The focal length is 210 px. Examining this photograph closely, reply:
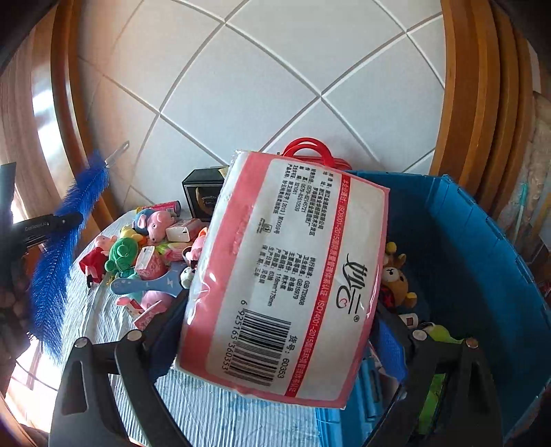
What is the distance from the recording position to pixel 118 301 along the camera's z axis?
39.6 centimetres

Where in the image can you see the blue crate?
[479,248]

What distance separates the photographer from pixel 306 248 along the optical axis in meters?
0.091

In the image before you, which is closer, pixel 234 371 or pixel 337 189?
pixel 234 371

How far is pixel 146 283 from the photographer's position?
1.428ft

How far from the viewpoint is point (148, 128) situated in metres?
0.684

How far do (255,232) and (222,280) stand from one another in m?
0.025

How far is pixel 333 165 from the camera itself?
1.932 feet

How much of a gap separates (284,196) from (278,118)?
662 millimetres

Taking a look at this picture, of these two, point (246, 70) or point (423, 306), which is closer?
point (423, 306)

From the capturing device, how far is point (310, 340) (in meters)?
0.081

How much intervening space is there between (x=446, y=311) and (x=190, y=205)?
911 millimetres

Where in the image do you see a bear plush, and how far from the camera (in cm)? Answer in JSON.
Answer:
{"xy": [396, 279], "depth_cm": 44.2}

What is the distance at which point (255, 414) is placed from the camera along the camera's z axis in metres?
0.316

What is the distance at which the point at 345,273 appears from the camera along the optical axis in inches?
3.50

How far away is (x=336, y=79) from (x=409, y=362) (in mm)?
734

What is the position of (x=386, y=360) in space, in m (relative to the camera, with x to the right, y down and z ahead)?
(0.049, 0.057, 0.072)

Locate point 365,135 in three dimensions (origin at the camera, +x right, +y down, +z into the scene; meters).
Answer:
(0.318, -0.340, 0.642)

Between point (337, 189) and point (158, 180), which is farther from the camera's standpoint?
point (158, 180)
